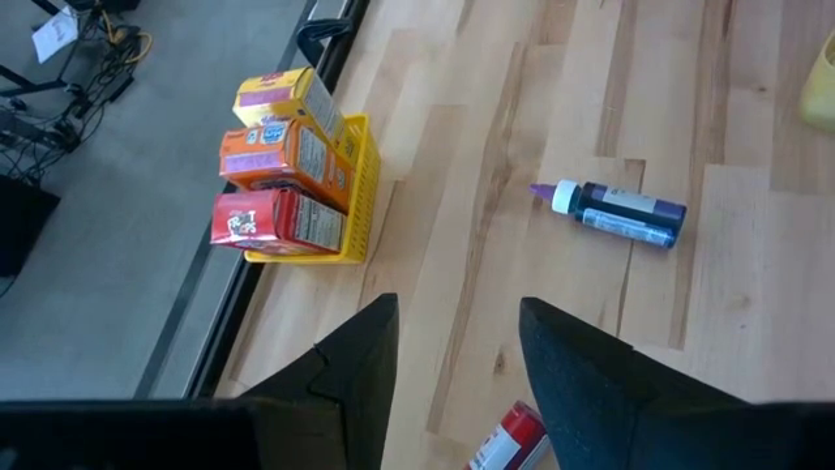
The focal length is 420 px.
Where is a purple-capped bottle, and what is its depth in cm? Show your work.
Location: (636, 216)
Edge pixels: (530, 189), (679, 227)
Size in pixels = √((679 - 530)² + (227 - 189)²) = 154 px
True size ≈ 11.7 cm
Depth = focal length · true size / size in pixels = 420 · 11.7 / 154 = 31.9 cm
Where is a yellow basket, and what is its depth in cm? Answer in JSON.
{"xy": [363, 191], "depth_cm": 40.8}
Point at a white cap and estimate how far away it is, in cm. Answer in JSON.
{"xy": [561, 201], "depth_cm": 34.9}
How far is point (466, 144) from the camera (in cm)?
43.2
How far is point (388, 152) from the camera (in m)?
0.462
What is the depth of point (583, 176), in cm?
37.7
